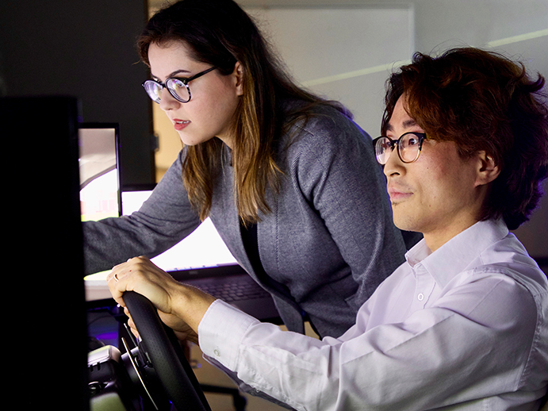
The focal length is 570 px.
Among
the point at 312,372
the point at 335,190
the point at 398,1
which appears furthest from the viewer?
the point at 398,1

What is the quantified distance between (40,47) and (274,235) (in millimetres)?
1484

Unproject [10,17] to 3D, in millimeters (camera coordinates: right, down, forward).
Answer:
(-1012, -727, 2300)

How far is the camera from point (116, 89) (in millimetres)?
2403

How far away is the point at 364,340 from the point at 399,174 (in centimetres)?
35

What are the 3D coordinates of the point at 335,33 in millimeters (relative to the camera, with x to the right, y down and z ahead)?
(572, -1604, 5314)

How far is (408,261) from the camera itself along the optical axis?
3.62 feet

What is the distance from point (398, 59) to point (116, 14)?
3525 mm

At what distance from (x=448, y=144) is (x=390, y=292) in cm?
36

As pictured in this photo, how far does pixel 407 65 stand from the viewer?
3.41 ft

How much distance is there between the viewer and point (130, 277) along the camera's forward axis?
971 millimetres

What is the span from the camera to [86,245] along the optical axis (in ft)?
4.99

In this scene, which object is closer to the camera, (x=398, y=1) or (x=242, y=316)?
(x=242, y=316)

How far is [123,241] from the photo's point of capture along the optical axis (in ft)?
5.20

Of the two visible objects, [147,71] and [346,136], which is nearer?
[346,136]

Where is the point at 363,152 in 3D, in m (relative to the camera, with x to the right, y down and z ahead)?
(0.22, -0.13, 1.36)

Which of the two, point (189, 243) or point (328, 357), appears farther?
point (189, 243)

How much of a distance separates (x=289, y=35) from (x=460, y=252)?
183 inches

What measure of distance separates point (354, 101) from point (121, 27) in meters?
3.31

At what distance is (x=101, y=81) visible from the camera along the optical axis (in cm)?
239

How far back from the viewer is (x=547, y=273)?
5.33 metres

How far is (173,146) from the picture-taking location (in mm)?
5388

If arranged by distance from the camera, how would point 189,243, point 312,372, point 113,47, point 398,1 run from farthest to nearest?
point 398,1
point 113,47
point 189,243
point 312,372
